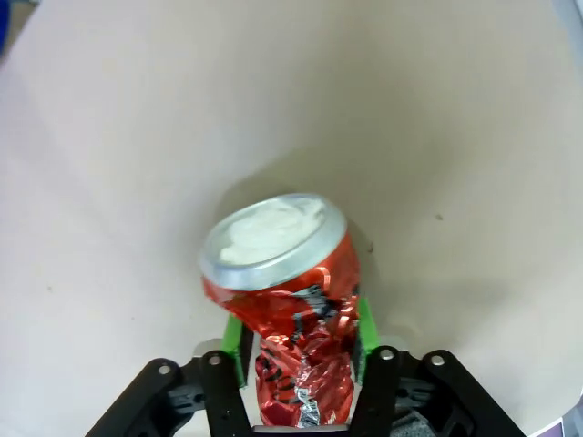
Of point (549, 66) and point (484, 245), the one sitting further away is point (484, 245).
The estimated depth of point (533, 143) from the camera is 4.5 inches.
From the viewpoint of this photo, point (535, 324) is 6.7 inches away.
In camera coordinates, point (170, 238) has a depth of 5.6 inches.
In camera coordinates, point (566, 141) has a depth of 4.4 inches.
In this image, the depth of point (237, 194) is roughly 5.2 inches.
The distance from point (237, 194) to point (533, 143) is 5.1 inches.
